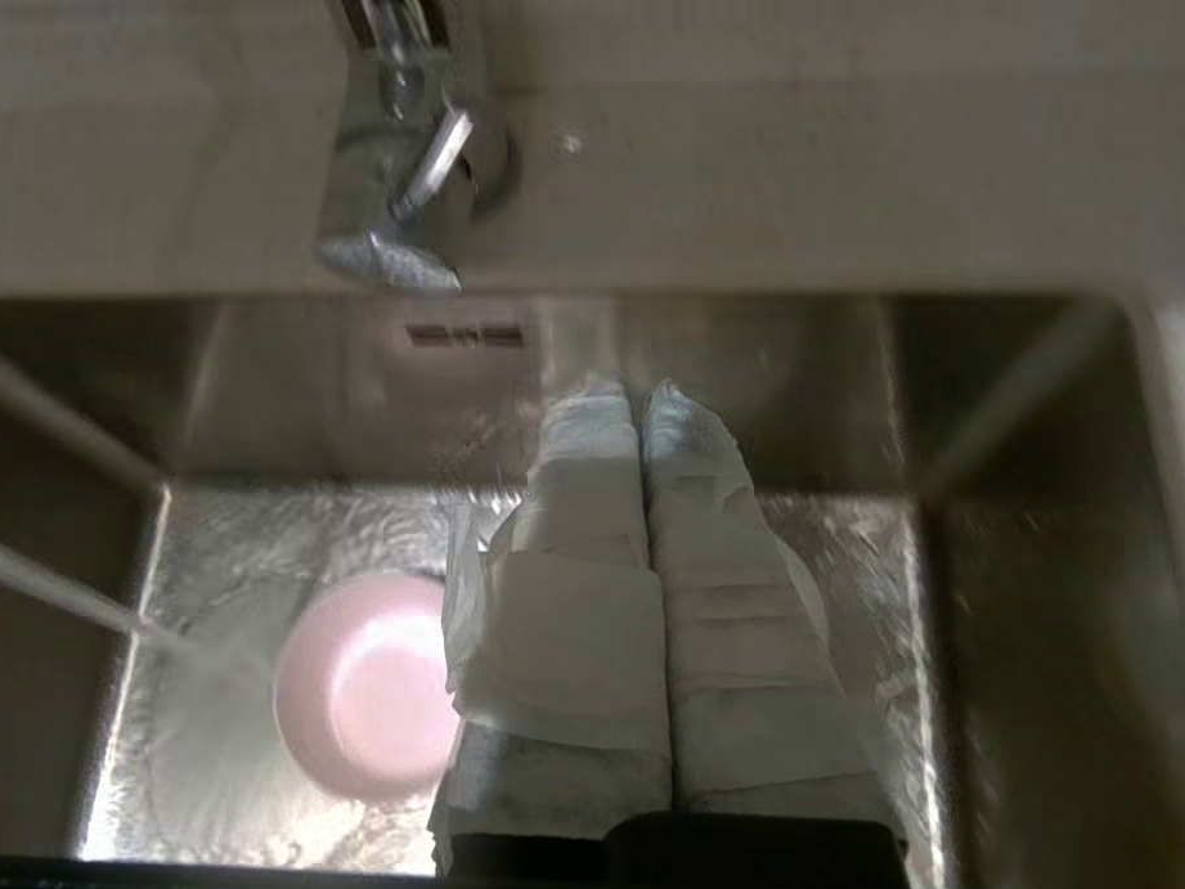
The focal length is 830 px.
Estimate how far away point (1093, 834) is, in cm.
32.7
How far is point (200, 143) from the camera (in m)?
0.367
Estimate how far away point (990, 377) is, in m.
0.366
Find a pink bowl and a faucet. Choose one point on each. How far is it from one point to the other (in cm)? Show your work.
Pink bowl: at (354, 701), depth: about 47.0 cm
Faucet: at (405, 152), depth: about 26.2 cm
Difference in the image plane: about 24.2 cm
Depth difference = 47.0 - 26.2 = 20.8 cm
Straight-line distance = sqrt(difference in the image plane^2 + depth difference^2) = sqrt(24.2^2 + 20.8^2) = 31.9 cm
